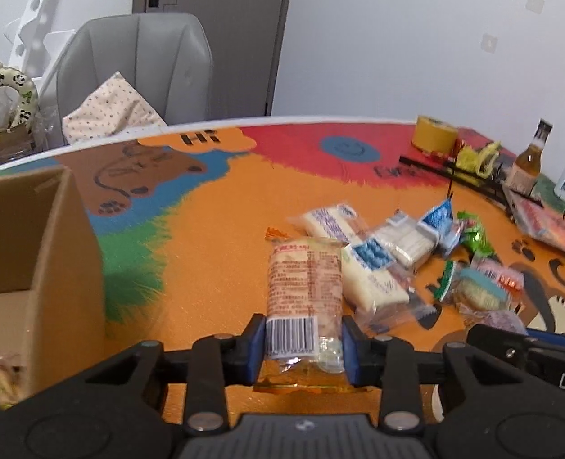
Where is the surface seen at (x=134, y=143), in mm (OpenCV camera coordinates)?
(-208, -121, 430)

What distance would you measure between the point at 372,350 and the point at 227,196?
27.2 cm

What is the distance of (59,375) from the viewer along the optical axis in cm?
10.0

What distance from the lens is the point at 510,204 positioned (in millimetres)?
403

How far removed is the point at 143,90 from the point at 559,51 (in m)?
1.17

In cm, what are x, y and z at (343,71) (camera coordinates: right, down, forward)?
(26.3, -70.9, 136.7)

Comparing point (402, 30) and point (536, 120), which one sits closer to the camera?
point (536, 120)

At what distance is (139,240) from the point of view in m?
0.28

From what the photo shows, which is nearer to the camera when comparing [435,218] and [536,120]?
[435,218]

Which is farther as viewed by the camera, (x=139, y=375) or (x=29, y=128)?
(x=29, y=128)

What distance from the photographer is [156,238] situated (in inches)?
11.26

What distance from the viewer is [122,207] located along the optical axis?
0.31 meters

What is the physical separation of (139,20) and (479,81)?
1043 mm

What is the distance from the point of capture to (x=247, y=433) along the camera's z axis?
0.06 m

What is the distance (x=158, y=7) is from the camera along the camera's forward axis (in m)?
1.40

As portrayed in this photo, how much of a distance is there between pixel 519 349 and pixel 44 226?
0.29 meters

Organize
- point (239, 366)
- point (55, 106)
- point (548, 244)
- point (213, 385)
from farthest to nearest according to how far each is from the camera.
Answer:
1. point (55, 106)
2. point (548, 244)
3. point (239, 366)
4. point (213, 385)

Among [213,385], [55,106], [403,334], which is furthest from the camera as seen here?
[55,106]

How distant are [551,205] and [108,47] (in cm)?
119.0

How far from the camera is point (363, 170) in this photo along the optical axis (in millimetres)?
446

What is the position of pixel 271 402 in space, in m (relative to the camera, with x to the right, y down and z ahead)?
(-0.008, 0.104, 0.184)

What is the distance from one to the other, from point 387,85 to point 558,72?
26.39 inches

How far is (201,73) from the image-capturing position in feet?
2.82
